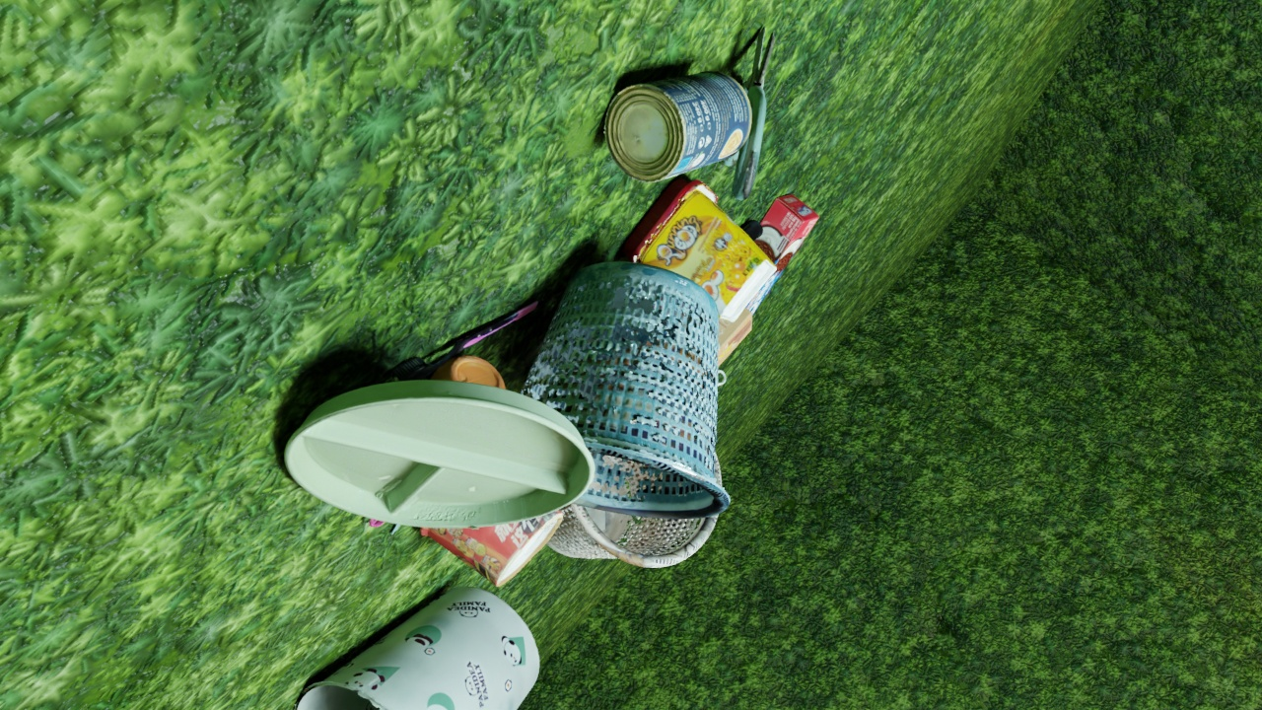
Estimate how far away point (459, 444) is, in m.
0.678
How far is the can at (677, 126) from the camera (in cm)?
72.6
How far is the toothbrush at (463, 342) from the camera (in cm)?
77.9
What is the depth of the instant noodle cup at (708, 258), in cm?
94.1
